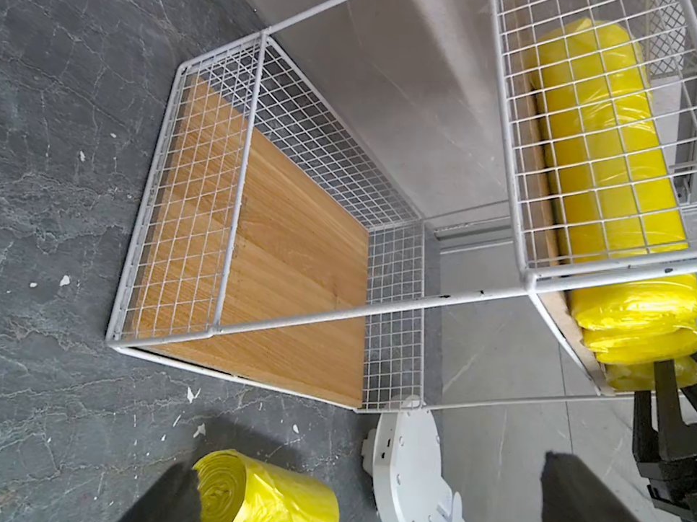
How would the gripper need to translate, in its own coordinates, for its tips to touch the yellow roll at pixel (x=268, y=508)? Head 67 mm to the left, 202 mm down and 133 mm forward.
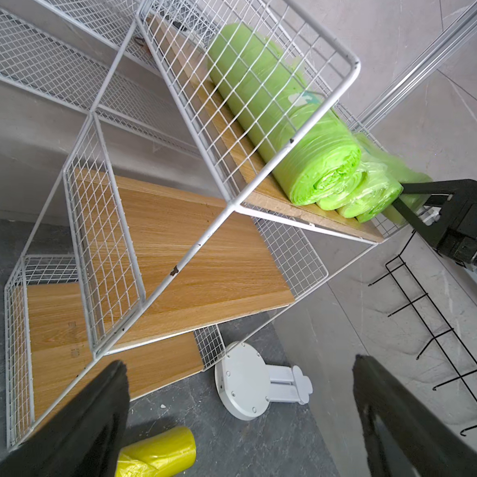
How would the gripper need to translate, in its own coordinates, for its tips to touch the yellow roll at pixel (x=160, y=455)? Head 110 mm to the left, 337 mm down and 132 mm forward.
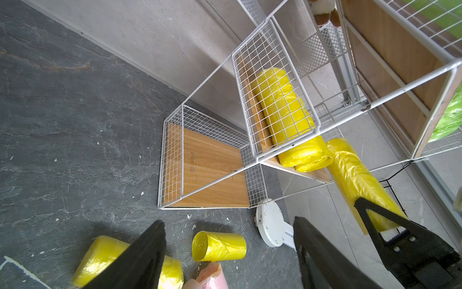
How would the gripper need to translate, in its own coordinates, for its tips to touch the yellow roll at pixel (x=214, y=246)? Head 32 mm to the left, 236 mm down and 134 mm forward.
